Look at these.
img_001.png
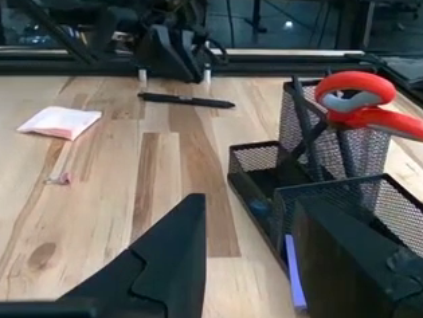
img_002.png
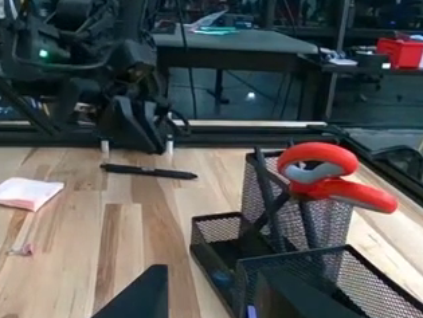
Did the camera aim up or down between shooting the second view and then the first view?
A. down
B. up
A. down

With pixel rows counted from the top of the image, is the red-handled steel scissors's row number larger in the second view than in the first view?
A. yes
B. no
A. yes

